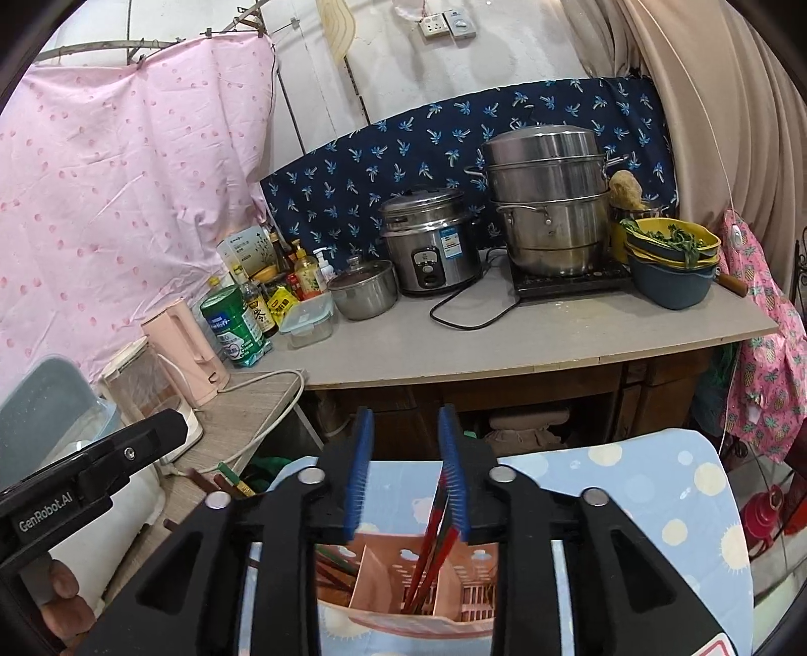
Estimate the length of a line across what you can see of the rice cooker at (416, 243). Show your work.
True size: about 22.7 cm
Edges: (387, 249), (472, 234)
Size in pixels = sqrt((472 - 387)^2 + (249 - 234)^2) = 86 px
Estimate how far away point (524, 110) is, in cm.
70.4
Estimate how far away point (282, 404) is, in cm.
55.4
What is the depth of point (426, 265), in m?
0.763
